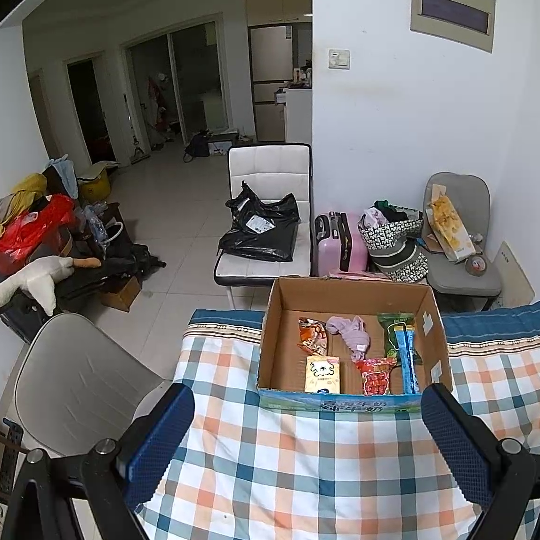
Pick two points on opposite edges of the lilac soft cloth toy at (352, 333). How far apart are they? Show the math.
True size ≈ 9.4 cm
Endpoints: (337, 316), (367, 350)
Size in pixels = √((367 − 337)² + (350 − 316)²) = 45 px
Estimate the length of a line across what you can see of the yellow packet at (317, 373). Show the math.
True size ≈ 6.3 cm
Endpoints: (305, 373), (339, 374)
Size in pixels = √((339 − 305)² + (374 − 373)²) = 34 px
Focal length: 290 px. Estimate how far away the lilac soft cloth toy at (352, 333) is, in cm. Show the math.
Depth = focal length × true size / size in pixels = 290 × 9.4 / 45 = 60.6 cm
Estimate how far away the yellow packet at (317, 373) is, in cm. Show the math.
Depth = focal length × true size / size in pixels = 290 × 6.3 / 34 = 53.7 cm
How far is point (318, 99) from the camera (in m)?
1.015
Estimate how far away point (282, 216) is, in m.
1.337
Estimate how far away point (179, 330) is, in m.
1.538
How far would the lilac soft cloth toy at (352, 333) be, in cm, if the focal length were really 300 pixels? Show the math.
Depth = focal length × true size / size in pixels = 300 × 9.4 / 45 = 62.7 cm
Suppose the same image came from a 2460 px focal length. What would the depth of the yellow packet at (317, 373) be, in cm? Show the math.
Depth = focal length × true size / size in pixels = 2460 × 6.3 / 34 = 455.8 cm
